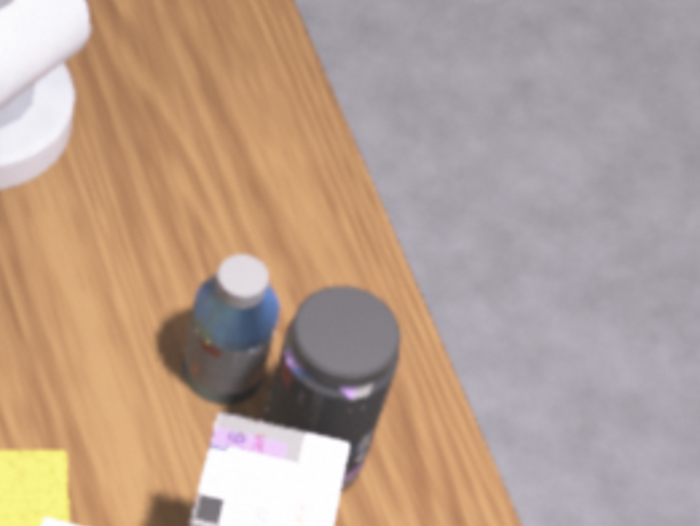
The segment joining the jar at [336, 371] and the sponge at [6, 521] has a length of 0.2 m.
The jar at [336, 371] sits 1.2 m from the camera.
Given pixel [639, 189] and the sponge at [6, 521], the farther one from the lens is pixel [639, 189].
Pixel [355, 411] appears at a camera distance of 1.2 m.
